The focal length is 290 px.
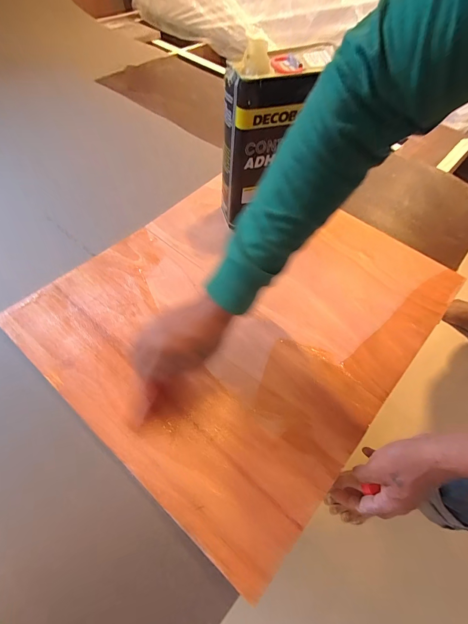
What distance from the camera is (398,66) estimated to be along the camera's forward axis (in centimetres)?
24.2

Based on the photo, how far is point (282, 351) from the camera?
1.560ft

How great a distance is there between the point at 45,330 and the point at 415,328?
621mm

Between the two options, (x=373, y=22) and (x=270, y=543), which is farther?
(x=270, y=543)

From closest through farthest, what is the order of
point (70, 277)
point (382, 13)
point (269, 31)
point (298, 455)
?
point (382, 13) < point (298, 455) < point (70, 277) < point (269, 31)

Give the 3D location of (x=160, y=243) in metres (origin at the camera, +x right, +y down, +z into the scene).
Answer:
(-0.153, -0.129, 0.592)

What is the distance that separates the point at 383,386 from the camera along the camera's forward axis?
459 millimetres

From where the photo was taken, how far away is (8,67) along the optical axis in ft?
3.406

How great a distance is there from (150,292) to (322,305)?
0.313m

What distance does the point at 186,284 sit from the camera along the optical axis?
53.6 cm

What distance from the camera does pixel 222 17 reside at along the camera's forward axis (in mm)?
1294

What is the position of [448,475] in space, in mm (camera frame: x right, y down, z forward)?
(234, 184, 310)

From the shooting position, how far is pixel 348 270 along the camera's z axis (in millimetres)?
588

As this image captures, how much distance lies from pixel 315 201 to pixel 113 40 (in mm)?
1393

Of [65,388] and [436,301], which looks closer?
[65,388]

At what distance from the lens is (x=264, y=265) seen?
31.6 cm

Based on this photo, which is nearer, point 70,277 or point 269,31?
point 70,277

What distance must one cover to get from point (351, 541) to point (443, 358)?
2.567ft

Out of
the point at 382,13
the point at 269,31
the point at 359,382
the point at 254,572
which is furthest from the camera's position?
the point at 269,31

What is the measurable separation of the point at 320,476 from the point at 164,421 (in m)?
0.225

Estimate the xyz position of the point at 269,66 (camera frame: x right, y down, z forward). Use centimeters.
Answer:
(4.6, -33.7, 46.6)

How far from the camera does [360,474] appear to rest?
1.185 ft

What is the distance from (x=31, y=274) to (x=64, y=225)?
0.220 metres
